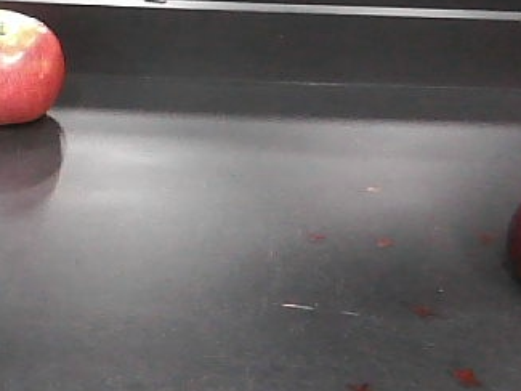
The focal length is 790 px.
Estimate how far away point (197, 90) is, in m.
0.782
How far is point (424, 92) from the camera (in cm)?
79.5
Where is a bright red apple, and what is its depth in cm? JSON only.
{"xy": [5, 58], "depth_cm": 65.3}
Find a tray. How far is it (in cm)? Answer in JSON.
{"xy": [233, 229], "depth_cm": 58.4}
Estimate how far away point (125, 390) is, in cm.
44.5
